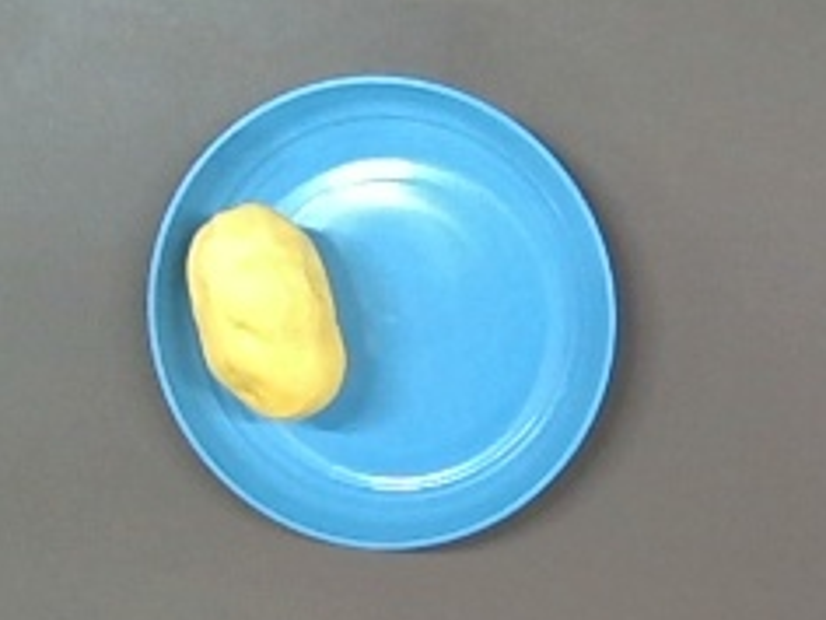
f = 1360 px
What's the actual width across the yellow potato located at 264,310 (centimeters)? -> 5.7 centimeters
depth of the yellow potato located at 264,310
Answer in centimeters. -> It's roughly 54.3 centimeters from the lens.
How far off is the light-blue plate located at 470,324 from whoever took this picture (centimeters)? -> Around 59.1 centimeters.
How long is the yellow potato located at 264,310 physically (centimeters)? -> Estimated 8.9 centimeters.
